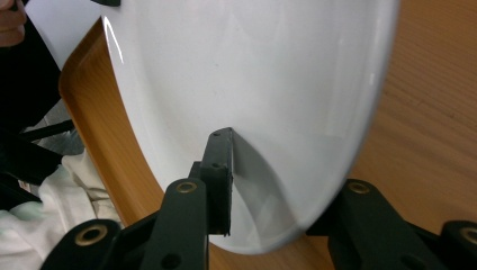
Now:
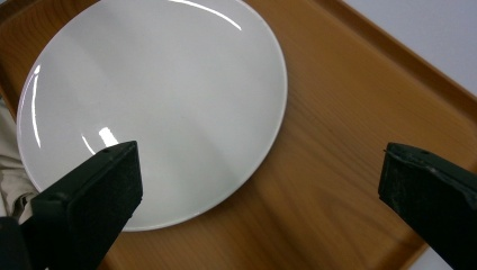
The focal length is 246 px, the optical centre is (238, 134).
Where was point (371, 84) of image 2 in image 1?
out of view
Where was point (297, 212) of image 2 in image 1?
hidden
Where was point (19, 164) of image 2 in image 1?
[108, 196]
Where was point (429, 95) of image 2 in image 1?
out of view
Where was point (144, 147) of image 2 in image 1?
hidden
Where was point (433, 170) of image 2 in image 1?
on the gripper
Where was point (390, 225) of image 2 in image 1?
out of view
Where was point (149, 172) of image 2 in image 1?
hidden
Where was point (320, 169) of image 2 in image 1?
[439, 173]
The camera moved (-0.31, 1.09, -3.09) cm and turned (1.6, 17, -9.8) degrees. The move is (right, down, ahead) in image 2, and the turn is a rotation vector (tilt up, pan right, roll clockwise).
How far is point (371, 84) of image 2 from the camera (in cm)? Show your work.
In image 1: out of view, so can't triangulate
Depth by eye ≈ 18.5 cm
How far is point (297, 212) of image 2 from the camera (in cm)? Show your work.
In image 1: hidden, so can't triangulate
Depth by eye ≈ 15.9 cm
